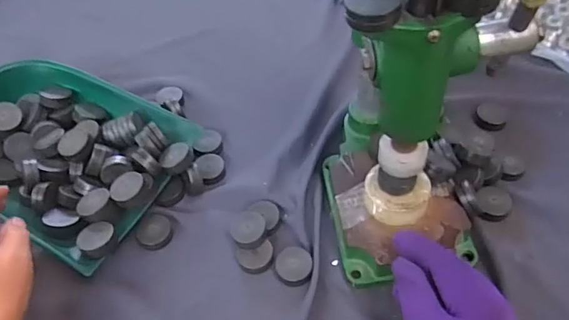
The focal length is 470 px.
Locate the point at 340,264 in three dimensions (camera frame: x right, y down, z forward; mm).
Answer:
(50, 94, 424)

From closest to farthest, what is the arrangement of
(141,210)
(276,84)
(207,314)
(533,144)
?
(207,314)
(141,210)
(533,144)
(276,84)

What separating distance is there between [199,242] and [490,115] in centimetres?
34.2

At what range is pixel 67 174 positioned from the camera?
1.550ft

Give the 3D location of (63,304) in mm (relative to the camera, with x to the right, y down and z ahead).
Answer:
(-195, 127, 416)

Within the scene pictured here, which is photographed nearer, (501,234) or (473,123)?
(501,234)

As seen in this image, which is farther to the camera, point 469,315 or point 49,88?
point 49,88

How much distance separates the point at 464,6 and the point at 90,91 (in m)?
0.422

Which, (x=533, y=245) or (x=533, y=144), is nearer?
(x=533, y=245)

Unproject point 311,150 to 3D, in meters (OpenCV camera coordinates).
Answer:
(0.029, -0.010, 0.507)

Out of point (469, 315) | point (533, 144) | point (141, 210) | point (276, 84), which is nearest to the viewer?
point (469, 315)

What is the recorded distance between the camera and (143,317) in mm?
404

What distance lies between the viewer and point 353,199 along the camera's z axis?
1.392 feet

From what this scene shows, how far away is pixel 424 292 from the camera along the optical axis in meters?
0.337

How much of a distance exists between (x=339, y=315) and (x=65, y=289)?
244 mm

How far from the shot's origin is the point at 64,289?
1.388ft

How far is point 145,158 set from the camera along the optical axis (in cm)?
46.4

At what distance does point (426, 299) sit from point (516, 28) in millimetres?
199

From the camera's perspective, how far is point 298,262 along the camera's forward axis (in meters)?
0.420

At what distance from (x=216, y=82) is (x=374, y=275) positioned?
1.076 feet

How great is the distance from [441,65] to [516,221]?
20.8 cm

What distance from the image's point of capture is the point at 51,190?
1.491 ft

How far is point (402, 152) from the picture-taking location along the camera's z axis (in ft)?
1.229
